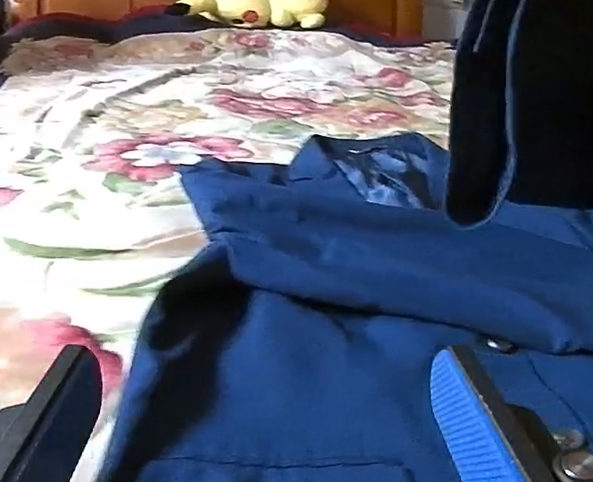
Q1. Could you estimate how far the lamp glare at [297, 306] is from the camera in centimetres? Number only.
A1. no lamp glare visible

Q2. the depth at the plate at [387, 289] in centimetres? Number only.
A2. not in frame

